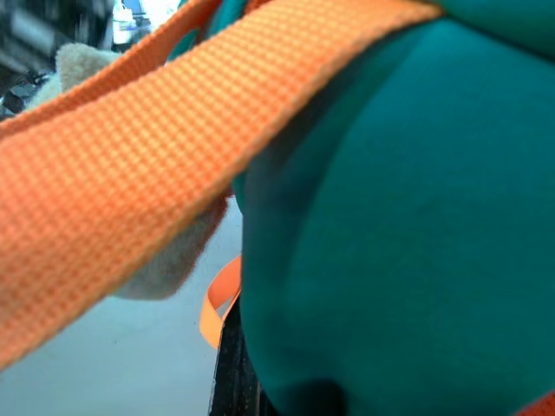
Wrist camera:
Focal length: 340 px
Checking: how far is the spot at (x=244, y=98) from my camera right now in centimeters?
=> 4.0 cm.
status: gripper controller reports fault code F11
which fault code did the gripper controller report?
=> the gripper controller reported fault code F11.
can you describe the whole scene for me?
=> a smooth teal fabric item fills the right side of the view, very close to the camera, with a wide woven orange strap running across the upper left. behind it there's a plain pale grey-blue surface with a fuzzy greyish-beige thing partly hidden by the strap. the top left corner is blurry and cluttered with dark shapes.
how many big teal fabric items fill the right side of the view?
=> just one
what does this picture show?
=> it's a close-up of a teal fabric item with orange webbing straps over a pale grey surface.
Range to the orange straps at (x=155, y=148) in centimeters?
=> 3.9 cm or so.
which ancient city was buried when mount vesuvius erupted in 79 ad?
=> pompeii was buried by the eruption, along with nearby towns like herculaneum.
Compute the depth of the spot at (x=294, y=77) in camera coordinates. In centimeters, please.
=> Estimated at 4.0 cm.
